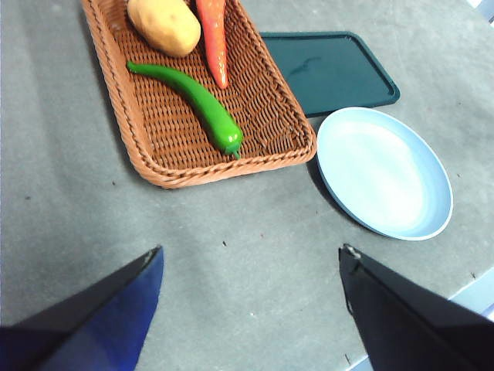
1. Along the gripper's pointing axis, does a displacement of 10 centimeters bring the fingertips beyond the plane level with the yellow-brown potato? Write 1 for yes and 0 for no.
0
2. Judging by the camera view, is the pepper farther away than 70 centimeters from the gripper's fingertips, straight-line? Write 1 for yes and 0 for no.
0
3. Going from the brown wicker basket at (289, 144) to the pepper at (192, 100), what are the camera-frame left/right, up/down and forward/back distances? A rough figure will do.
left: 11 centimeters; up: 5 centimeters; back: 0 centimeters
